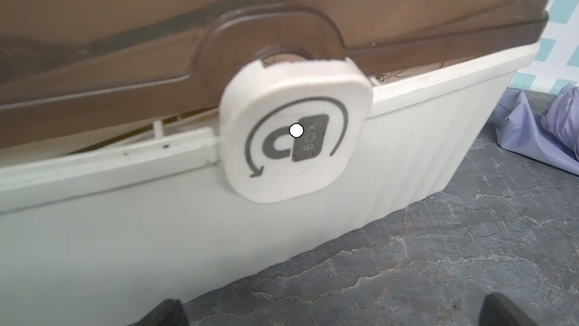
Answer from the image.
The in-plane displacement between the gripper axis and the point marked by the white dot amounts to 0.01 m to the left and 0.05 m up.
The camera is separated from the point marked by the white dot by 0.09 m.
